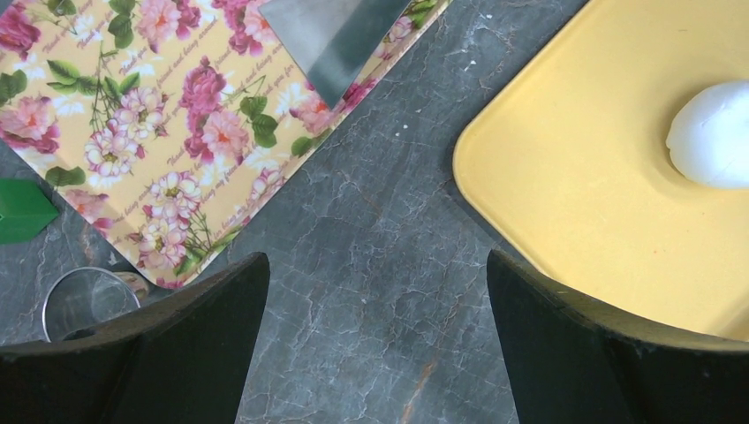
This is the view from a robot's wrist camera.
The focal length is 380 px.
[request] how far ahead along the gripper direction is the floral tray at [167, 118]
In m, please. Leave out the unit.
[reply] 0.135
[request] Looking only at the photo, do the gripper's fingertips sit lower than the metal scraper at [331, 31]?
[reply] yes
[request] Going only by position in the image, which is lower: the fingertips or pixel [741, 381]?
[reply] pixel [741, 381]
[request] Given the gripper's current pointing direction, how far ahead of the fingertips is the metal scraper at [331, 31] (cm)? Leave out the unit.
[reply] 16.6
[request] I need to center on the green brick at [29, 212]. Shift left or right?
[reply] left
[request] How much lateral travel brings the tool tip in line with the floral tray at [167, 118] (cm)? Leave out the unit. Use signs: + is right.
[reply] -14.3
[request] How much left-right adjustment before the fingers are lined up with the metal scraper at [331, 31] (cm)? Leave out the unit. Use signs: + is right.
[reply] -2.8
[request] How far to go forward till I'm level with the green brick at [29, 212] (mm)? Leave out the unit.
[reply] 79
